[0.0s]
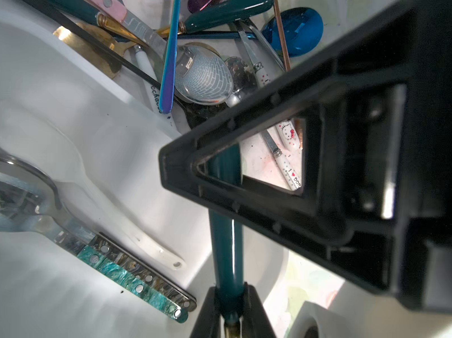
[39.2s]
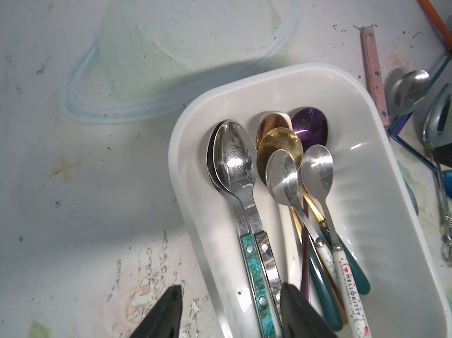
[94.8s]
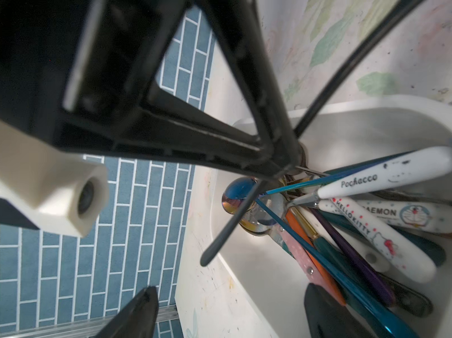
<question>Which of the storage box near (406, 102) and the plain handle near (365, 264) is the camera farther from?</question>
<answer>plain handle</answer>
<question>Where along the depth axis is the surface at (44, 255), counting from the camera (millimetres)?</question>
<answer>518</answer>
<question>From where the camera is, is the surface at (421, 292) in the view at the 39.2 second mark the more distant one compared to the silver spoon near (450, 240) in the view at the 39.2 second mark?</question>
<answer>no</answer>
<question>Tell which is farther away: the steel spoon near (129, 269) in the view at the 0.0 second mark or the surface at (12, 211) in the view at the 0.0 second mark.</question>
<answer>steel spoon near (129, 269) in the view at the 0.0 second mark</answer>
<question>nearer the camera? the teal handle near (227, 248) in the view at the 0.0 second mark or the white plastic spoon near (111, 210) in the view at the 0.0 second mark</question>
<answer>teal handle</answer>
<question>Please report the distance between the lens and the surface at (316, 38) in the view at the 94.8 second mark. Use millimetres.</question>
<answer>225</answer>
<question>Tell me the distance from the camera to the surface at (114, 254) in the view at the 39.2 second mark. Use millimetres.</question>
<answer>170</answer>
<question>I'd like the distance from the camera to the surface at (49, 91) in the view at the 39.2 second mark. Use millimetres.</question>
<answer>183</answer>
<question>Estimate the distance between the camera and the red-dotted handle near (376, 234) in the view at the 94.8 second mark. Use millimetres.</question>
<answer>108</answer>
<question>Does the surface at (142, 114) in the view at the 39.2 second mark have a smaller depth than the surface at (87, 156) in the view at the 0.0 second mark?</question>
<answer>no</answer>
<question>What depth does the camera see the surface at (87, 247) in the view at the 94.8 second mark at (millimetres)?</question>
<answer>558</answer>
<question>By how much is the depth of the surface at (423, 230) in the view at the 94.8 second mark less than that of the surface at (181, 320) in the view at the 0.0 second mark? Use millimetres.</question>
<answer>77</answer>
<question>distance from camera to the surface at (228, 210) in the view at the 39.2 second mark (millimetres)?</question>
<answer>183</answer>
